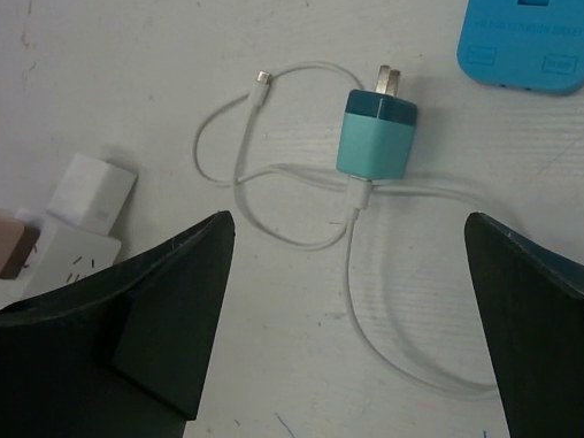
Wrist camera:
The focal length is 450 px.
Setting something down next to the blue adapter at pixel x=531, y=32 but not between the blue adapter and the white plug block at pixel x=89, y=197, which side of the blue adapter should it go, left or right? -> right
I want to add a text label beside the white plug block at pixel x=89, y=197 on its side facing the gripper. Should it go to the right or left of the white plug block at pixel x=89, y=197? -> right
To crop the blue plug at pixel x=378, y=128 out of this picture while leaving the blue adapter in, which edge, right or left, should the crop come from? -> left
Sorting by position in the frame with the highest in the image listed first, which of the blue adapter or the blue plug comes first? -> the blue adapter
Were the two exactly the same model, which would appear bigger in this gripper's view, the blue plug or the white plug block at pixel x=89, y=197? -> the blue plug
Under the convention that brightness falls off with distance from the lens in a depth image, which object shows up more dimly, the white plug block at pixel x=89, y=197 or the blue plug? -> the white plug block
